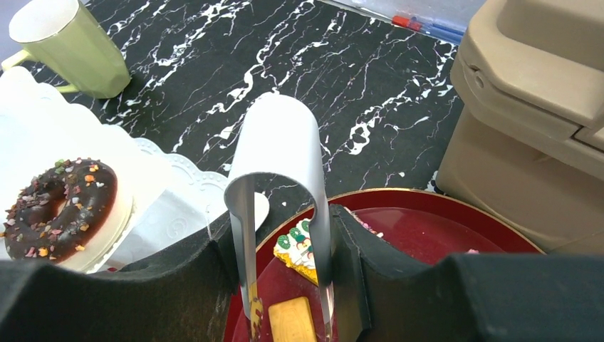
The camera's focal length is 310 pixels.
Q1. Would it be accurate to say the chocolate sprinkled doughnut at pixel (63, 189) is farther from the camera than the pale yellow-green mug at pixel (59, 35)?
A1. No

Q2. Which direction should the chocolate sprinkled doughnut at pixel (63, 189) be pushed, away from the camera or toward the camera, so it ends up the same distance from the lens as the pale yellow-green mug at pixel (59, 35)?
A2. Away from the camera

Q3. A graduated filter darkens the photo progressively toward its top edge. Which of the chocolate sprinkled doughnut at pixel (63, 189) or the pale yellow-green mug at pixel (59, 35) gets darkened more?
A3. The pale yellow-green mug

